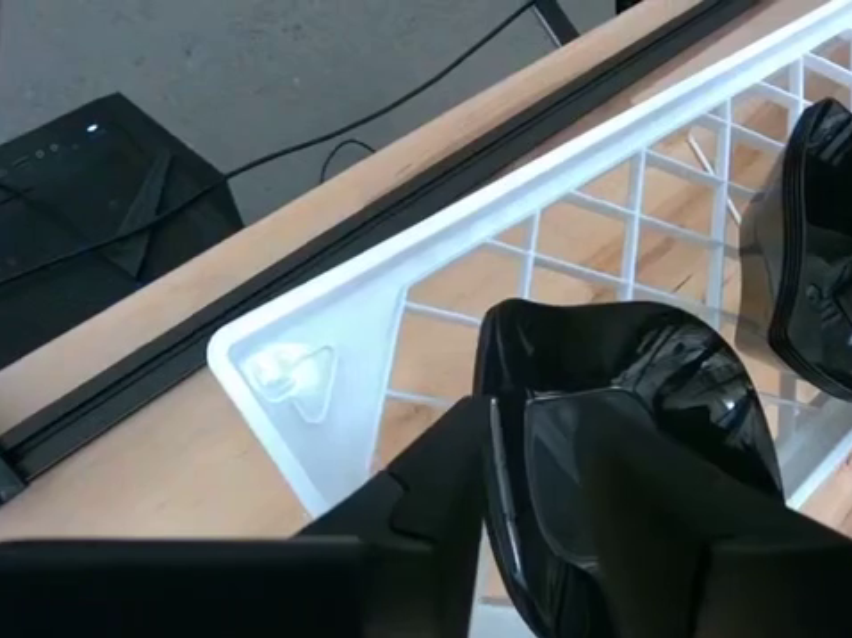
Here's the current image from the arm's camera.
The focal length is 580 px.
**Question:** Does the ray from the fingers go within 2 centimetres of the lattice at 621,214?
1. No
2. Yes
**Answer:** 1

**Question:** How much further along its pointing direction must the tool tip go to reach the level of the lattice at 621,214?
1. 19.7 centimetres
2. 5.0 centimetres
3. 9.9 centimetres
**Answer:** 3

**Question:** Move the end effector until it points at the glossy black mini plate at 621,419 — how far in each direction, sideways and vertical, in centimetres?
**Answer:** right 1.3 centimetres and up 0.9 centimetres

